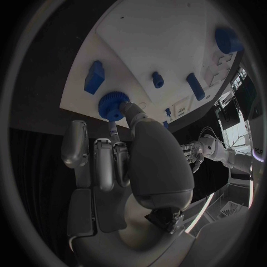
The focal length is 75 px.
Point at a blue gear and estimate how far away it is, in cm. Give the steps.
Pixel: (113, 106)
Opposite edges: (107, 119), (117, 92)
Apparent span = √((117 - 107)² + (119 - 92)²) = 29 px
True span ≈ 4.7 cm
Depth = focal length × true span / apparent span = 75 × 4.7 / 29 = 12.2 cm
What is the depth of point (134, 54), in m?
0.061
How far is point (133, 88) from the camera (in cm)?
11.9
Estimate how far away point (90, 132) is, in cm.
21.0
